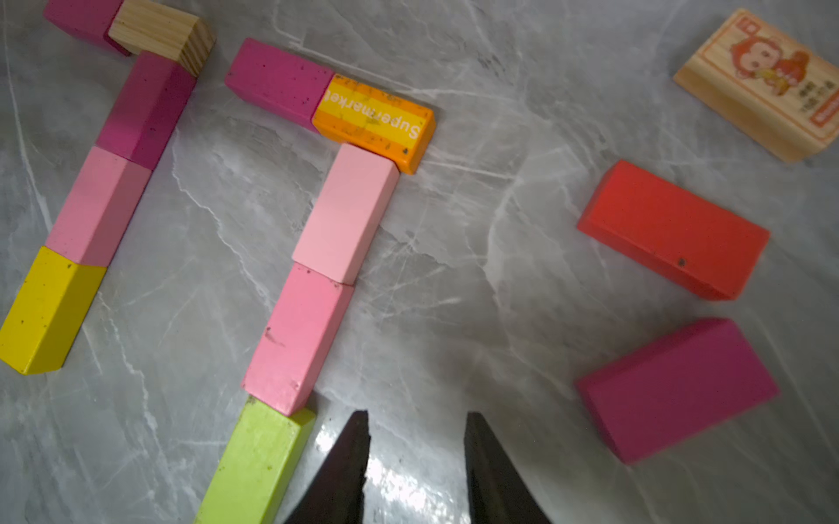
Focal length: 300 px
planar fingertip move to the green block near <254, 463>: left: 74 millimeters / down: 47 millimeters
